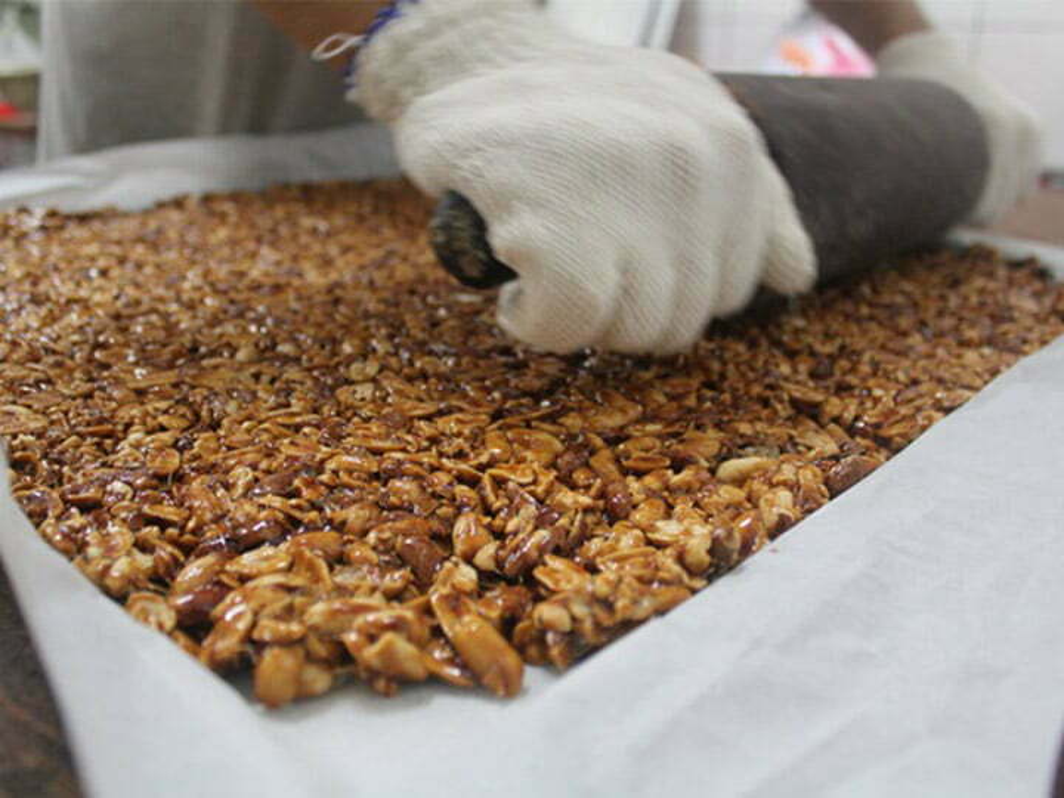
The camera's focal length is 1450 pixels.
Does the rolling pin at 825,163 stretch wider than 0.08 metres? Write 1 for yes and 0 for no.

1

Which is farther from the spot the photo was taken from, the white knit glove at 989,107 or the rolling pin at 825,163?

the white knit glove

